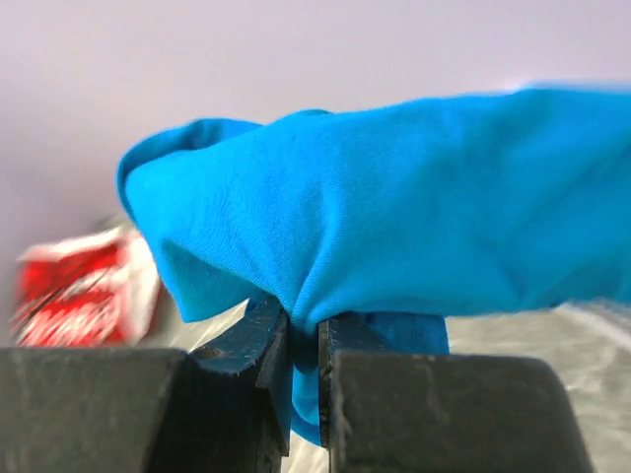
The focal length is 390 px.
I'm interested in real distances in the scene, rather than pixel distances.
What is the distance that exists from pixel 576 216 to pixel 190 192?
13.0 centimetres

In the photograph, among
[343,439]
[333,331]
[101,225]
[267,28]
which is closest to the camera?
[343,439]

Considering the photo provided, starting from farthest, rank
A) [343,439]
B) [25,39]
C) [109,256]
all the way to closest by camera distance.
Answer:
1. [109,256]
2. [25,39]
3. [343,439]

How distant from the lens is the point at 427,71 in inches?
21.26

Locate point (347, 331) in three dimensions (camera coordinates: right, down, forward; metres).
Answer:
(0.006, 0.022, 0.090)

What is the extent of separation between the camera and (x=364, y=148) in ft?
0.397

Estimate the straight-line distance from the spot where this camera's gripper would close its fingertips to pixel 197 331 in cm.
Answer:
61.3

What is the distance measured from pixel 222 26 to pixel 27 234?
630mm

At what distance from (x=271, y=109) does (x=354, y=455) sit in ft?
2.102

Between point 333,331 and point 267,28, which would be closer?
point 333,331

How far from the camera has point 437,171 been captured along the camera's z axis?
0.402 feet

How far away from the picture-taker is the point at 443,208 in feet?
0.401

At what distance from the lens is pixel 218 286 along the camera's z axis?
0.452 feet

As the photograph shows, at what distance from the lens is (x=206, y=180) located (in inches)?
5.00

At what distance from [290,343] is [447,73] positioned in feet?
1.810

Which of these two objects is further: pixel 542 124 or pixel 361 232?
pixel 542 124

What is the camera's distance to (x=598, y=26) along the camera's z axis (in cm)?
46.6

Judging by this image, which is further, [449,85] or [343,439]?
[449,85]

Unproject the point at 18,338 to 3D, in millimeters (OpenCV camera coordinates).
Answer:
(-600, 204, 754)

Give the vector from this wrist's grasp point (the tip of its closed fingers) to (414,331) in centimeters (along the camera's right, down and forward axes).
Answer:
(3.4, 1.2, -2.6)

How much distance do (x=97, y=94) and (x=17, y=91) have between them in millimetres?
134

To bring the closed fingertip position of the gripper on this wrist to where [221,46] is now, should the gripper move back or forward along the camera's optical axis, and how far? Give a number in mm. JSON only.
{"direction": "forward", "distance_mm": 380}

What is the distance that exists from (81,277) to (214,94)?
422 mm

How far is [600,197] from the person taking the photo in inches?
5.17

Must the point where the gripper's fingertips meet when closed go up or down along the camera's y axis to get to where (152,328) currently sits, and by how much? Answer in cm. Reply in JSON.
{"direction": "down", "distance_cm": 16.2}

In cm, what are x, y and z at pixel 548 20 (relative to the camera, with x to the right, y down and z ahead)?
(27.3, -26.0, 46.4)

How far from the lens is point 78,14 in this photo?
1.645 ft
